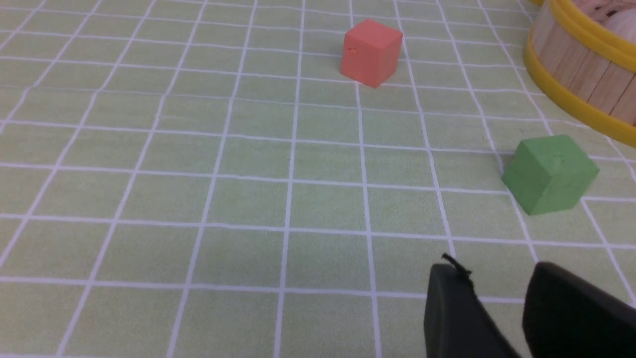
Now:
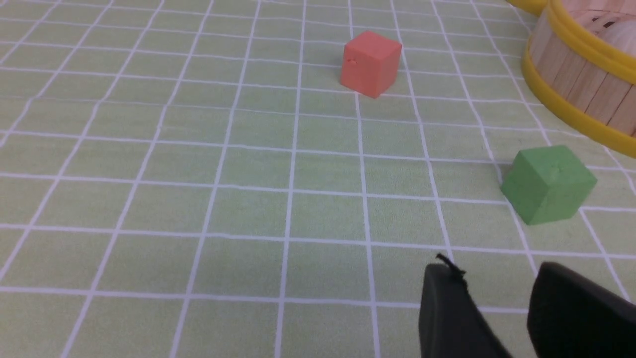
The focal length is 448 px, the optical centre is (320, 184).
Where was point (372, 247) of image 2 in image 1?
[373, 238]
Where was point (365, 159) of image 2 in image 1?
[366, 149]
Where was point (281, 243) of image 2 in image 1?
[281, 234]
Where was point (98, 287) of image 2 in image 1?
[97, 277]
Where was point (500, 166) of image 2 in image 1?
[501, 156]
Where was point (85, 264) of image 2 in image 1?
[84, 254]
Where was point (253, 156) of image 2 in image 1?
[252, 146]
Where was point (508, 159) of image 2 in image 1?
[509, 149]
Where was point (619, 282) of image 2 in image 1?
[621, 272]
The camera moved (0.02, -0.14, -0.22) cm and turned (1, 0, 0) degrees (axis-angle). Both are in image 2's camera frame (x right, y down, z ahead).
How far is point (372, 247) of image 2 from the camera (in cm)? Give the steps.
Match in image 1: (373, 238)
Lens distortion: small
With the camera's turn undone = (373, 238) rotated by (-1, 0, 0) degrees = (373, 246)
Disparity in x = 373 − 372 = 1 px, too small to triangulate
Depth ≈ 26.1 cm
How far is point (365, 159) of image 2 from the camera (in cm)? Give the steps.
Match in image 1: (366, 149)
Lens distortion: small
With the camera's turn undone = (366, 149) rotated by (-1, 0, 0) degrees = (366, 157)
Disparity in y = 157 − 159 = -2 px, too small to triangulate
Depth ≈ 31.6 cm
